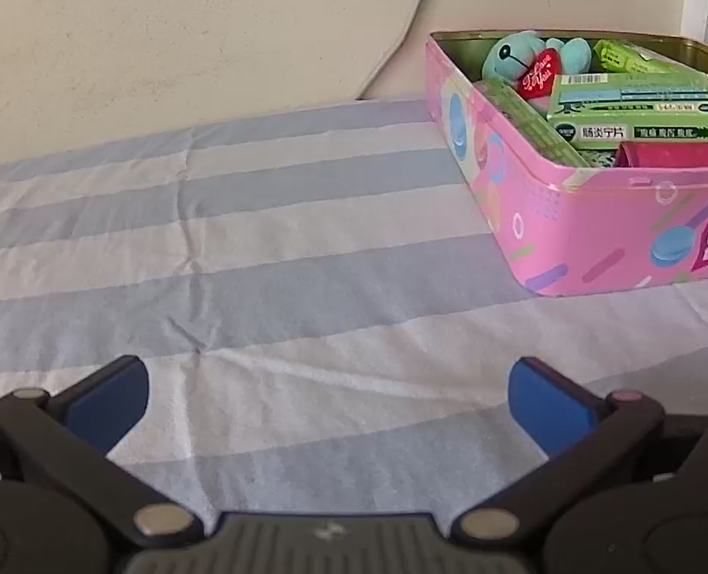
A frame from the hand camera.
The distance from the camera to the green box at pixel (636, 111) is 31 centimetres.
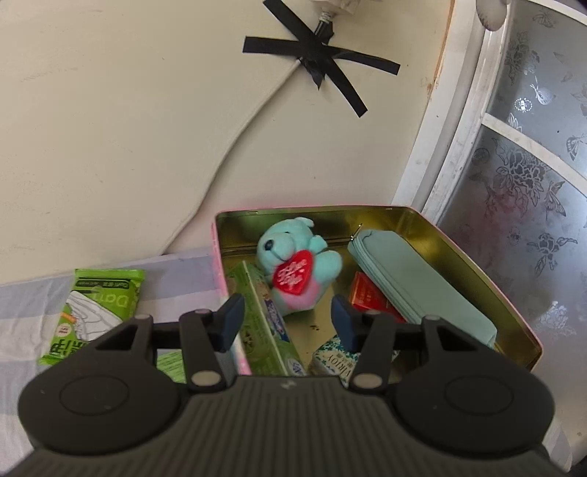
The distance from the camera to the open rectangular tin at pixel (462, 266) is 31 centimetres.
